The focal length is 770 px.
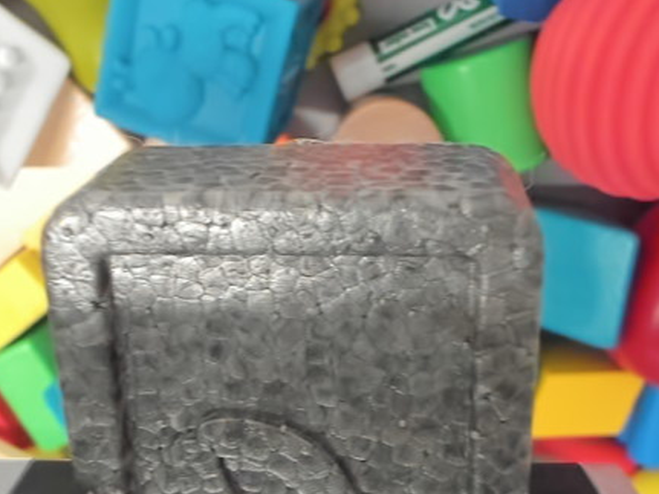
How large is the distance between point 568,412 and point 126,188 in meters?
0.267

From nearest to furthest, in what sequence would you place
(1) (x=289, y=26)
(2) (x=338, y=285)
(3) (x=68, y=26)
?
(2) (x=338, y=285) < (1) (x=289, y=26) < (3) (x=68, y=26)

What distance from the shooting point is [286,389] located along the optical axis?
0.284ft

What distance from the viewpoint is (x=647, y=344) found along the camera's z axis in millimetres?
280

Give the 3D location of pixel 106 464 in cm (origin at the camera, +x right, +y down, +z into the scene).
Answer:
(-2.6, 2.5, 9.0)

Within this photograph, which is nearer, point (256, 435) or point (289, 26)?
point (256, 435)

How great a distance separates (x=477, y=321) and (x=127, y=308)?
0.125ft

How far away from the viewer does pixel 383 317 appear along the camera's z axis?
0.082 meters

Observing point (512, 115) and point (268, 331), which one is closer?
point (268, 331)

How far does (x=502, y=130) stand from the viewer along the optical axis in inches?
11.11

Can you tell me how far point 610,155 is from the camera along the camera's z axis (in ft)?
0.799

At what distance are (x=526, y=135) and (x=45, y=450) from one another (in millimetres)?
230

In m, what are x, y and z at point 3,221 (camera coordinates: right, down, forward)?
(-0.129, -0.010, 0.312)

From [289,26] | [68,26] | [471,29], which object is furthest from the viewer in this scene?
[471,29]

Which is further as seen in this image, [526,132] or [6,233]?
[6,233]

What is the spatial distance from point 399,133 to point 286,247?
0.695 ft

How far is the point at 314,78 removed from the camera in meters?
0.317

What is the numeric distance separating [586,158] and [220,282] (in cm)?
19.7

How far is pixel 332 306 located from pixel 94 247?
1.02 inches

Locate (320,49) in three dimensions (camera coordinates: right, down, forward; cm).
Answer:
(-0.4, -7.7, 30.7)

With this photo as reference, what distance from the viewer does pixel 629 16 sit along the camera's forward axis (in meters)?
0.231

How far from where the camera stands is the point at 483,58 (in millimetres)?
277

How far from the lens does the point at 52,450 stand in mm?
318
